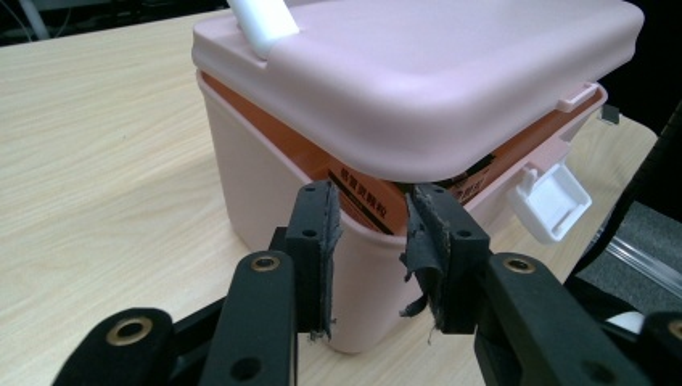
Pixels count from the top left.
<question>Determine whether the lid at <435, 73> is positioned farther from the camera than the box at <266, 184>. Return a boolean.</question>
<answer>False</answer>
<question>What's the z-distance of the white latch at <552, 200> from the camera (centimetres)? Digits only.</question>
<answer>17.6</answer>
<question>Can you tell how far point <431, 280> is from the camera (centimetres)? Digits only.</question>
<answer>8.1</answer>
<question>Tell me the distance between the white latch at <552, 200> and point <526, 293>. Give it in centimetres. Digits only.</question>
<answer>13.7</answer>
